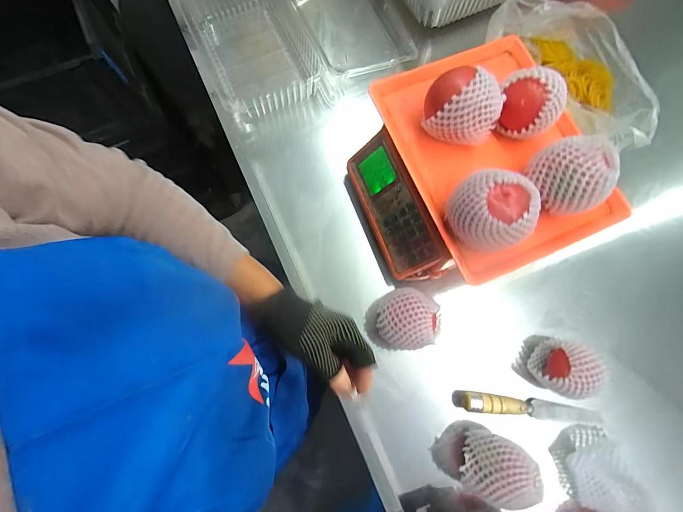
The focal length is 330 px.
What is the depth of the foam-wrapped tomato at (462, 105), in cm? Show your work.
Edge pixels: (423, 106), (503, 106)
Physical span ≈ 9.7 cm
Apparent span = 503 − 423 = 80 px
Depth = focal length × physical span / apparent span = 330 × 9.7 / 80 = 40.0 cm
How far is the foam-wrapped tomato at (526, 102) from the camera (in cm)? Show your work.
Edge pixels: (531, 67), (531, 136)
Physical span ≈ 8.4 cm
Apparent span = 136 − 67 = 69 px
Depth = focal length × physical span / apparent span = 330 × 8.4 / 69 = 40.2 cm
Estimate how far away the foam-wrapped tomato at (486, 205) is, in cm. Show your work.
Edge pixels: (444, 210), (541, 210)
Physical span ≈ 11.0 cm
Apparent span = 541 − 444 = 97 px
Depth = focal length × physical span / apparent span = 330 × 11.0 / 97 = 37.4 cm
